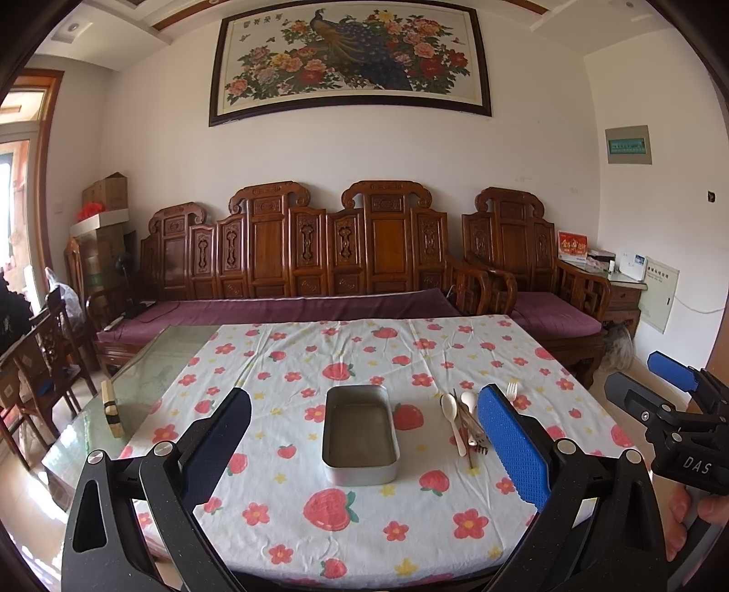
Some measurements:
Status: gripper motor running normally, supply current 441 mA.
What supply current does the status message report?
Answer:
The reported supply current is 441 mA.
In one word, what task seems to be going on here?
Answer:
Sorting
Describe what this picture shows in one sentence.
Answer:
A gripper reaches over a table covered with a strawberry and flower print cloth, with a metal tray and a pile of spoons and forks on it, in a room with carved wooden seating and a large peacock picture on the wall.
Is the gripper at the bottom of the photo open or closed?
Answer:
The gripper is open.
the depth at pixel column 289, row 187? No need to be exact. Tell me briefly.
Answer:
Depth: 1.5 m.
